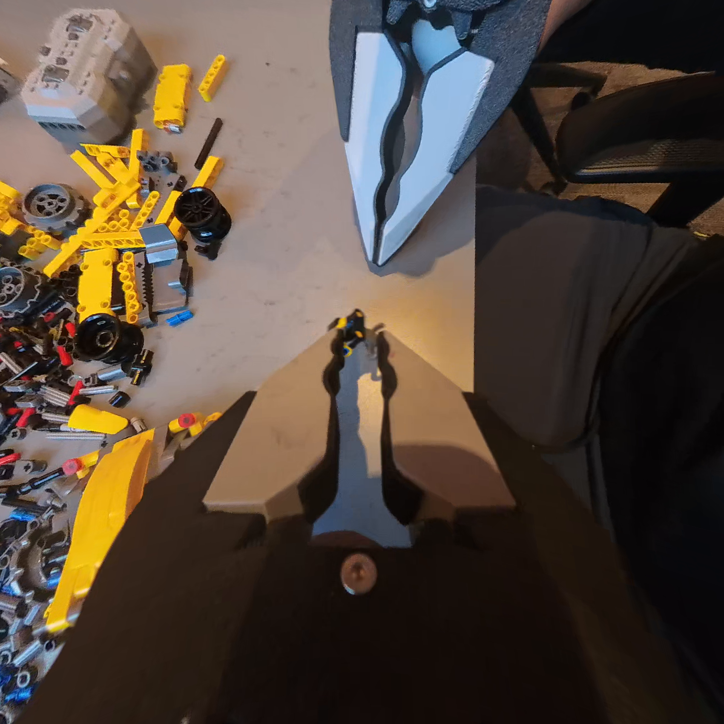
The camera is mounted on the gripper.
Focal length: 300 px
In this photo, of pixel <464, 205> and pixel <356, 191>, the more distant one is pixel <464, 205>.
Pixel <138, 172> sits 0.23 m from the camera.
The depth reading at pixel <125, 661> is 0.04 m.
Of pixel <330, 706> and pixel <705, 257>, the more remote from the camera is pixel <705, 257>.
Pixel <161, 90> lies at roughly 0.25 m from the camera.
